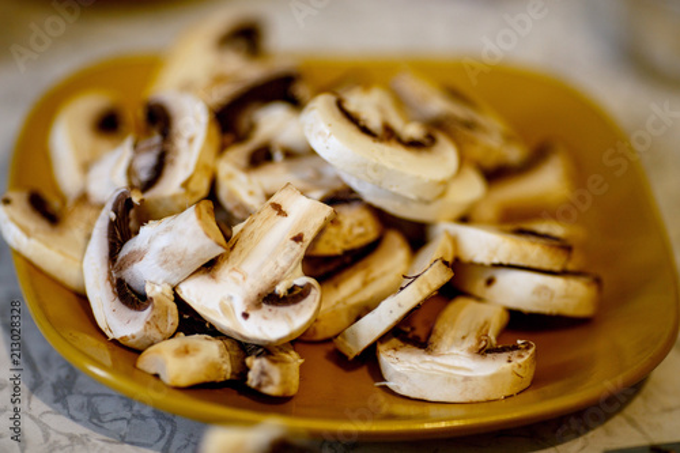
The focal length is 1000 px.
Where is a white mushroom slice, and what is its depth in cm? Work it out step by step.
Pixel: (114, 291)
Edges: (105, 204), (143, 348)
Apparent size = √((143 - 105)² + (348 - 204)²) = 149 px
True size ≈ 3.9 cm
Depth = focal length · true size / apparent size = 1000 · 3.9 / 149 = 26.2 cm
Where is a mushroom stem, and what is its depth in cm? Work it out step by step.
Pixel: (170, 248)
Edges: (119, 276), (216, 223)
Apparent size = √((216 - 119)² + (276 - 223)²) = 111 px
True size ≈ 2.9 cm
Depth = focal length · true size / apparent size = 1000 · 2.9 / 111 = 26.1 cm
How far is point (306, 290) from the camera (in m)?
0.260
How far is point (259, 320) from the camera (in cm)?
25.5
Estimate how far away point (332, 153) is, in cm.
27.8
